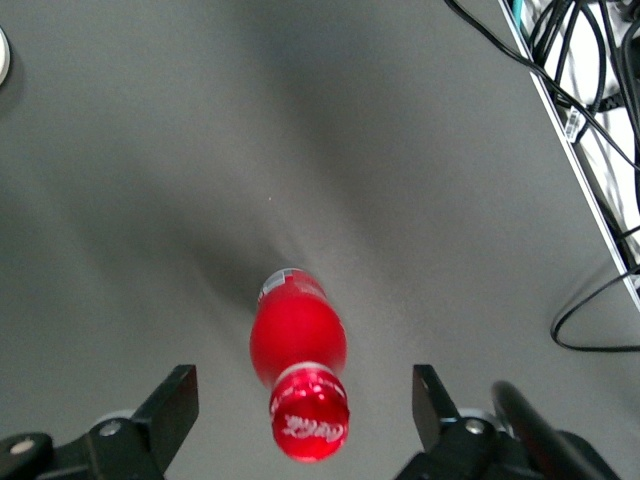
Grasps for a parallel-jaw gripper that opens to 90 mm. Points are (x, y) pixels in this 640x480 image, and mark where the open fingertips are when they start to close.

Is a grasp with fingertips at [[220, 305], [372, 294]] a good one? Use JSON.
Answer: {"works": false, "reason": "misses"}

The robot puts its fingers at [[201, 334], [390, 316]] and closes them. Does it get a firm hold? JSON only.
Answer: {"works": false, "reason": "slips"}

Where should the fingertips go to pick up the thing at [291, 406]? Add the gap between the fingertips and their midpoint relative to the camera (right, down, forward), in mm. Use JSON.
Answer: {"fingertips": [[243, 401], [363, 369]], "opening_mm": 50, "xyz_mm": [-8, 59, 156]}

